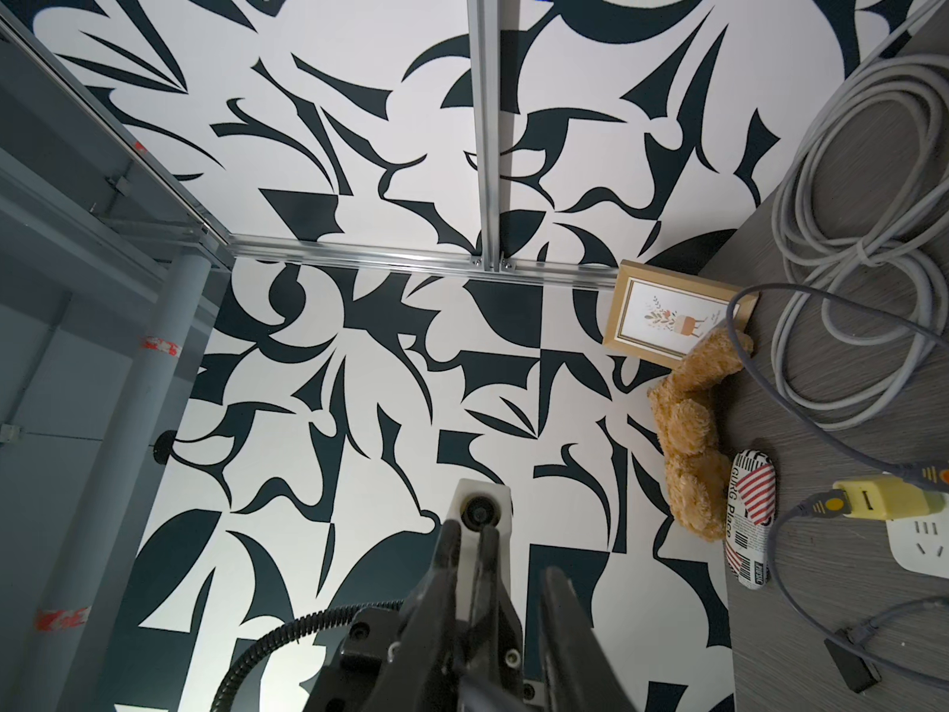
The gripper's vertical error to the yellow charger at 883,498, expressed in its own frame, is 12 centimeters down.
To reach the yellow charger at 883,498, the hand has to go right.
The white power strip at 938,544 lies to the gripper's right.
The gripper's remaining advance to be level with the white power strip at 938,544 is 14 centimeters.
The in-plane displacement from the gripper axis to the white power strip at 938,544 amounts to 31 centimeters to the right and 15 centimeters down.
